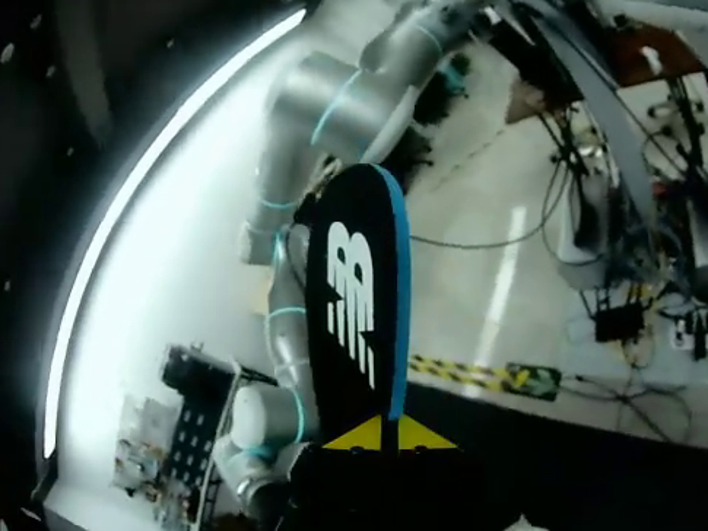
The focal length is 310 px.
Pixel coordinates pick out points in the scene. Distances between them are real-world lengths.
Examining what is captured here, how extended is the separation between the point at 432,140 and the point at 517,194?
1910 mm

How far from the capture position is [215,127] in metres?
2.983

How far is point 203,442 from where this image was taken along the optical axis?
87.33 inches

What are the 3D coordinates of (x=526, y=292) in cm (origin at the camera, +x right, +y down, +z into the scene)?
(85.5, 12.0, 136.4)

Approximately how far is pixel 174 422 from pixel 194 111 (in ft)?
10.195

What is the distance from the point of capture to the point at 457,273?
1.883 meters

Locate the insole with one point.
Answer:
(359, 299)

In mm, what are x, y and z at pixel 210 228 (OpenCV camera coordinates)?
(-1453, -403, 2881)

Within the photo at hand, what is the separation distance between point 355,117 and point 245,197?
3.015 metres

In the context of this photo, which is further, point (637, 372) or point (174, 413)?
point (174, 413)

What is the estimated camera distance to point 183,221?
2.764 metres

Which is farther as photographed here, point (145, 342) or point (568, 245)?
point (145, 342)

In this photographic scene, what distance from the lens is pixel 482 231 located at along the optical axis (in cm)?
189.4

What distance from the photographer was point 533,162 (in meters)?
1.801

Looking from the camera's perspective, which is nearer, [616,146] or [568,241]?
[616,146]

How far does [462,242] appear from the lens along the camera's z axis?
6.590 ft

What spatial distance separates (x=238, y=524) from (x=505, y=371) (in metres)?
3.215

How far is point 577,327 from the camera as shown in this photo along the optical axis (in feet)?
3.131
